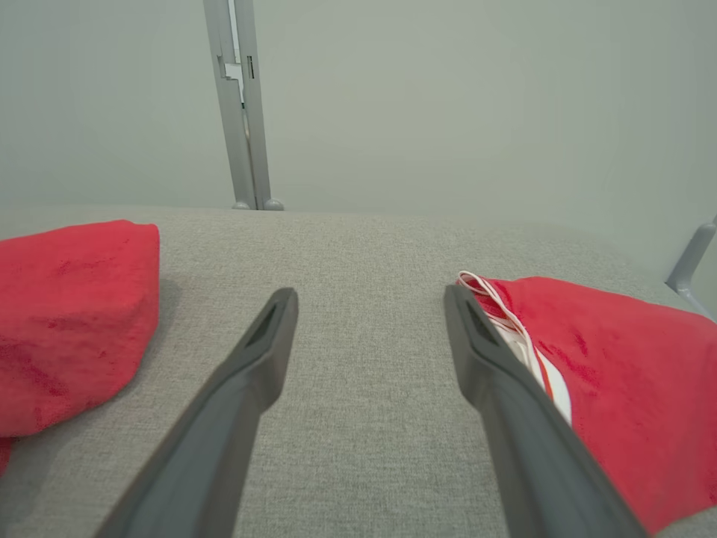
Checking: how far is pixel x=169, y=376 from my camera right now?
~218 millimetres.
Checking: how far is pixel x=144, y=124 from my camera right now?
~670 millimetres.
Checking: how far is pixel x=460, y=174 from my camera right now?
~722 millimetres.
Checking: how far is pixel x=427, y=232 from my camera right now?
~398 millimetres.
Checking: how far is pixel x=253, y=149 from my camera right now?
~706 millimetres.
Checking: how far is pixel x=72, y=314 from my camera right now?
~184 millimetres.
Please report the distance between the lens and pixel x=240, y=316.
~263 millimetres.
